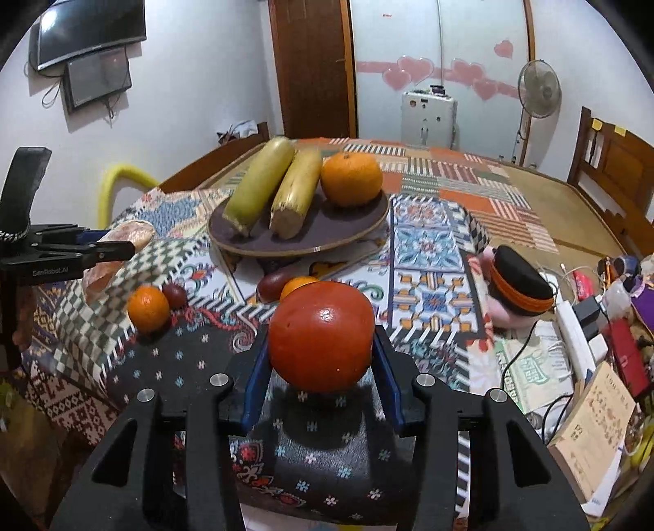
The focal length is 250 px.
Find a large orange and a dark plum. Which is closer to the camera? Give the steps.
Large orange: pixel (352, 178), depth ≈ 23.3 cm
Dark plum: pixel (175, 295), depth ≈ 18.5 cm
Depths: 18.5 < 23.3
Closer: dark plum
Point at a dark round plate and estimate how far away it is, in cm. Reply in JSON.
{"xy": [327, 233], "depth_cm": 23.7}
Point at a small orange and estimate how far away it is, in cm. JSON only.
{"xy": [148, 309], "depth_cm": 15.7}
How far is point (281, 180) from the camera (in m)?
0.25
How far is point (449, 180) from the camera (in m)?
0.78
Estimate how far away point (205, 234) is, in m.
0.28
